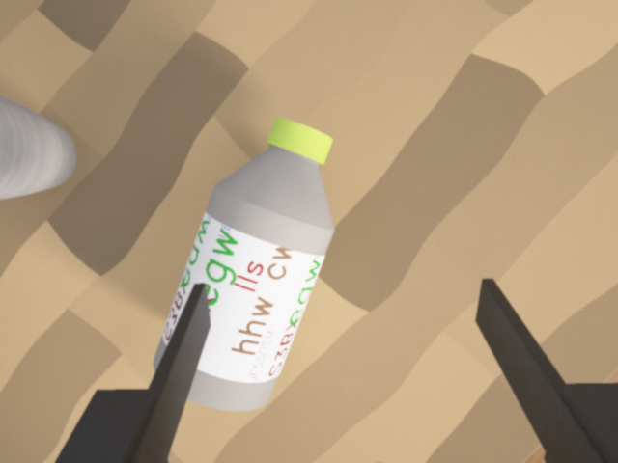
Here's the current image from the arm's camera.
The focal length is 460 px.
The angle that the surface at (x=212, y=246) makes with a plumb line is 58°.
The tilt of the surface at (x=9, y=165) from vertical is 3°.
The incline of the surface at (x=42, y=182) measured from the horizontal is 80°.
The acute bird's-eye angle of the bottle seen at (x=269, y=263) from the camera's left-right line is 69°.
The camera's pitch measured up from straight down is 7°.
